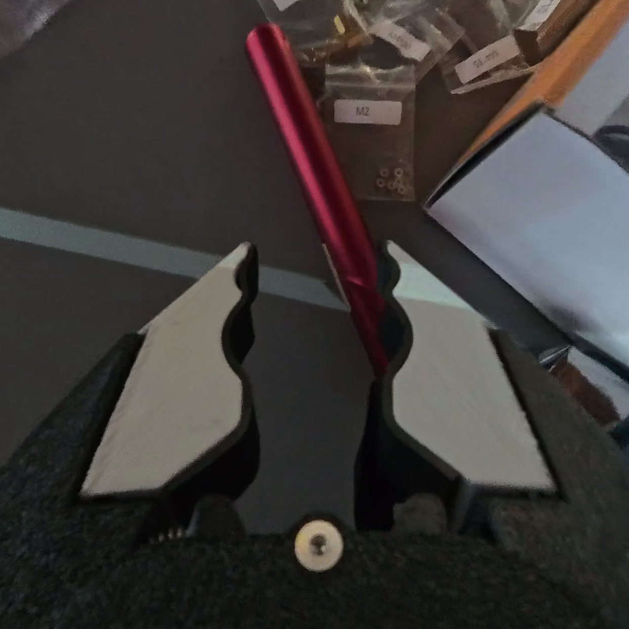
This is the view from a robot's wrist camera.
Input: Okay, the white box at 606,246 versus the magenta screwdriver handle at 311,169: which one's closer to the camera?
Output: the white box
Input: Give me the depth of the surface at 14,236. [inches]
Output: 6.7 in
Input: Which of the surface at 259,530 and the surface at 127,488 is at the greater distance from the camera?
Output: the surface at 259,530
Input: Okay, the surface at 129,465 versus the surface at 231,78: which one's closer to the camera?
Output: the surface at 129,465
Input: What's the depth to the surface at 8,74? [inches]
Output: 6.8 in
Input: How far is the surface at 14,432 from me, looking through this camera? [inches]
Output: 6.6 in
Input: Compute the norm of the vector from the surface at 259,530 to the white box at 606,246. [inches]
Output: 6.4 in
